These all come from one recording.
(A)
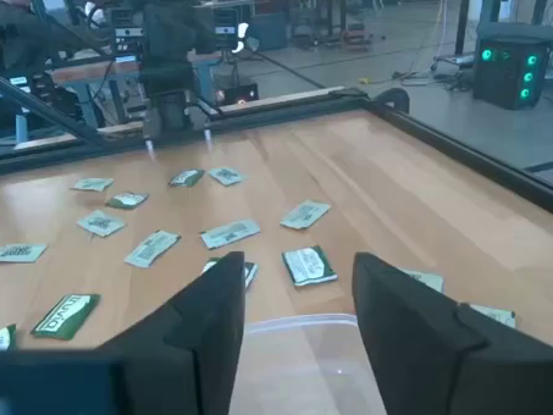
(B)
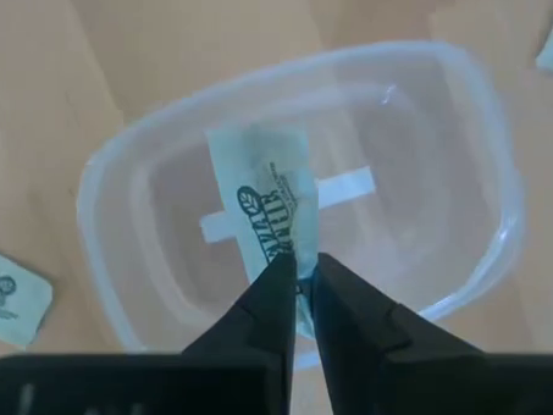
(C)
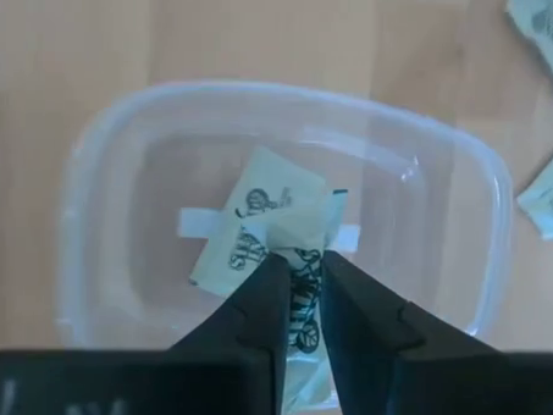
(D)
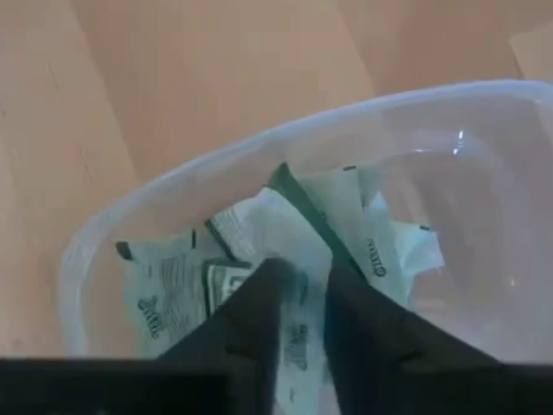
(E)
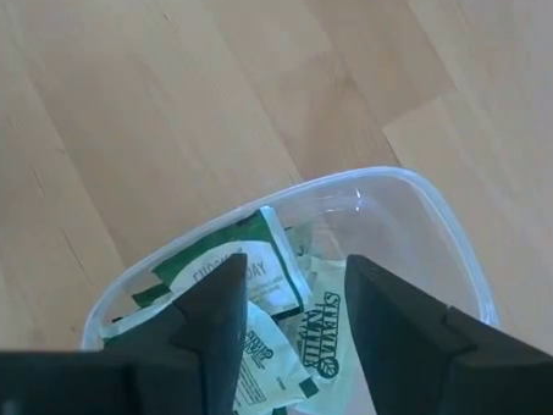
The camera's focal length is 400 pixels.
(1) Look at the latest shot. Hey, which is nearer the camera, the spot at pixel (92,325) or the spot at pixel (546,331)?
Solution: spot at pixel (92,325)
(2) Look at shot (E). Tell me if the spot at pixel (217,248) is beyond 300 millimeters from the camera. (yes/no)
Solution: No.
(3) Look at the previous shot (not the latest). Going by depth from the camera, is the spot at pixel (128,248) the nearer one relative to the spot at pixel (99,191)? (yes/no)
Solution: Yes.
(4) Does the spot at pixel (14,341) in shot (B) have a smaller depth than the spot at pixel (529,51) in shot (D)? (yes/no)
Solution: No.
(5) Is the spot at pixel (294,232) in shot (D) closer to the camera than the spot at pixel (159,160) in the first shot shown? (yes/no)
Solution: Yes.
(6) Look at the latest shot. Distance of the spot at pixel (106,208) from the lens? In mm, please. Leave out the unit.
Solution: 185
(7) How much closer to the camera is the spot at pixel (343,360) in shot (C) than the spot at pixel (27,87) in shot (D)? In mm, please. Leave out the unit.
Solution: 73
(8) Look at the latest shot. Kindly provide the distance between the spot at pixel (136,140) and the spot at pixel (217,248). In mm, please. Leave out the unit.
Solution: 79
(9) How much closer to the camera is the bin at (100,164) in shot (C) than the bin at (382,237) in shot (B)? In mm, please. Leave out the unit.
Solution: 44
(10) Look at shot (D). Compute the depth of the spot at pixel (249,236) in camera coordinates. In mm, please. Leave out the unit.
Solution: 131
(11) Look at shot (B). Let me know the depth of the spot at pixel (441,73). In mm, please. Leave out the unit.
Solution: 181
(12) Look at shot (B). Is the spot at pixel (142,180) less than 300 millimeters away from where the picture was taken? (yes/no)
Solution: Yes.
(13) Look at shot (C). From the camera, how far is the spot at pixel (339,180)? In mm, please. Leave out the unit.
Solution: 173
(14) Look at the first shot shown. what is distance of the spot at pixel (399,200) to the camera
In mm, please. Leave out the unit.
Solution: 472
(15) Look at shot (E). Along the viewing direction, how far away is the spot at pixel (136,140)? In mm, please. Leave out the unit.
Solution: 190
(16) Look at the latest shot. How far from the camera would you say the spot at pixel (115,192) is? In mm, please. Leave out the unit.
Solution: 186
